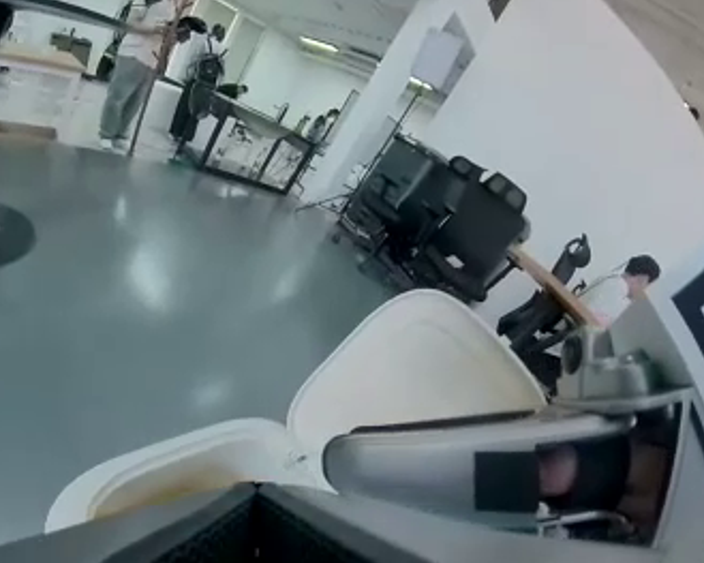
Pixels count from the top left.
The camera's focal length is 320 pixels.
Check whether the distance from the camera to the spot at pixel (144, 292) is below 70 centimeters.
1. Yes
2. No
2. No
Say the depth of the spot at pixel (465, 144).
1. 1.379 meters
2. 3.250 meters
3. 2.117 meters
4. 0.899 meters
2. 3.250 meters
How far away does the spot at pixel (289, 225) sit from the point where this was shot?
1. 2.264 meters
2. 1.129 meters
1. 2.264 meters
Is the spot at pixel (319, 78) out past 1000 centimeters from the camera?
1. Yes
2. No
2. No
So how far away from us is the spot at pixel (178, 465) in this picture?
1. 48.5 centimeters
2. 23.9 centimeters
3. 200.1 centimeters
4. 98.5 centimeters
2. 23.9 centimeters
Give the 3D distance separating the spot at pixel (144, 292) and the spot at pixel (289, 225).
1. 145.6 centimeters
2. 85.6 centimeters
1. 145.6 centimeters
